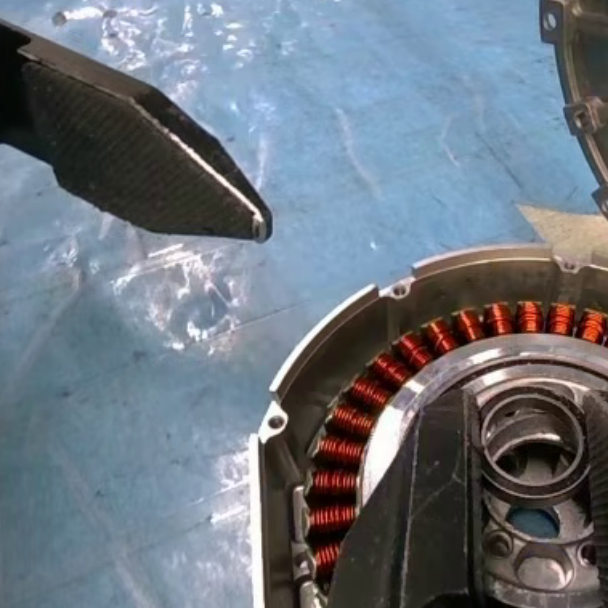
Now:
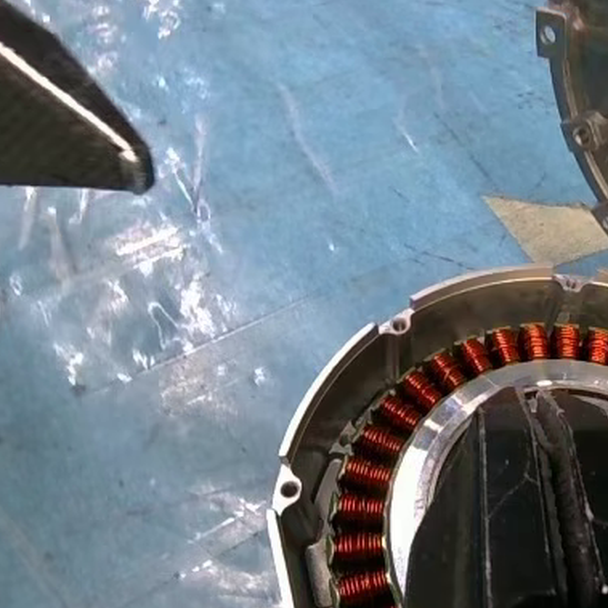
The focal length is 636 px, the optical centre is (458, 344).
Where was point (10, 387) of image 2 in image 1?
[81, 350]
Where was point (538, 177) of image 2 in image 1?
[569, 190]
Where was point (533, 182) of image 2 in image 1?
[563, 193]
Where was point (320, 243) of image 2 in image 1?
[362, 241]
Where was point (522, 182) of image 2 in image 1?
[552, 193]
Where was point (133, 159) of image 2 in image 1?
moved
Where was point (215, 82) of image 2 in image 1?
[280, 107]
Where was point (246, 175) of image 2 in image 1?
[300, 183]
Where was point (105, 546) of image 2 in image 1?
[148, 488]
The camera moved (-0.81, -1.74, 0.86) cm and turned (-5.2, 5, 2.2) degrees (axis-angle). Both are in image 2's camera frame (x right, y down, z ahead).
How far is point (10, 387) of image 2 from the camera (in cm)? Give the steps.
Same point in image 1: (81, 350)
Lens distortion: too large to triangulate
Depth ≈ 13.5 cm
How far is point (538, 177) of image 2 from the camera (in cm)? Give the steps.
Same point in image 1: (569, 190)
Lens distortion: small
With the camera's turn undone = (569, 190) rotated by (5.2, -5, -2.2) degrees = (508, 126)
Disparity in y = 126 - 177 = -51 px
Pixels from centre = 126 - 344 = -218 px
Depth = (focal length · move down - pixels from centre · move ahead) / disparity = (636 · (-1.74) - (-218) · 0.86) / (-51) = (-1106.64 - (-187.48)) / (-51) = -919.16 / (-51) = 18.0 cm
